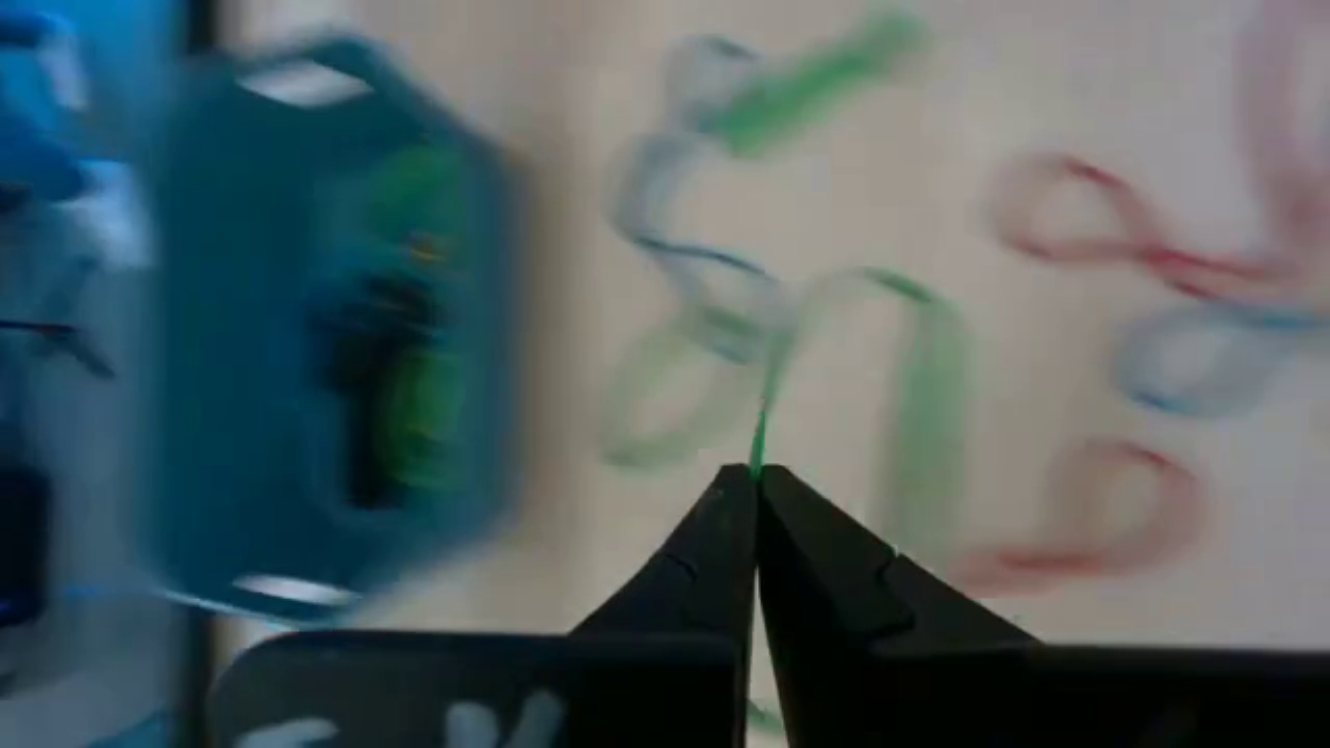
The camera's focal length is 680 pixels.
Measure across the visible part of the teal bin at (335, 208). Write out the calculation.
Physical size ~ 14.6 cm
Edge pixels: (159, 326), (510, 334)
Size in pixels = sqrt((510 - 159)**2 + (334 - 326)**2) = 351 px
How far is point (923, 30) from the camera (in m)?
0.222
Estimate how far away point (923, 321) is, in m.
0.218
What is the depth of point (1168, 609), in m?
0.186
